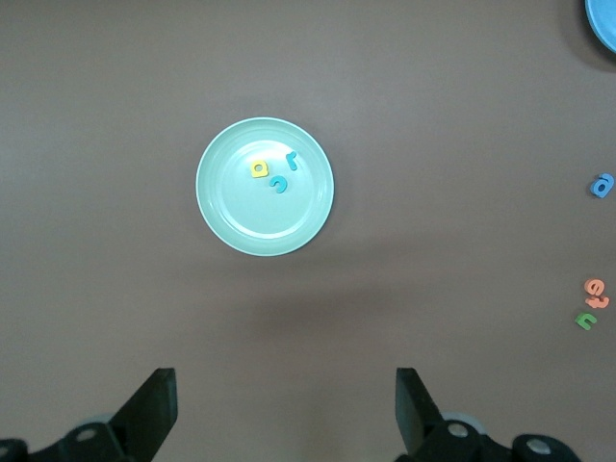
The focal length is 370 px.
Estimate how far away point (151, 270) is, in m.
0.577
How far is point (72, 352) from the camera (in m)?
0.601
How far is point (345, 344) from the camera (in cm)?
59.4
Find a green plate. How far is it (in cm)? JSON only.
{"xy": [264, 172], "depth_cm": 54.0}
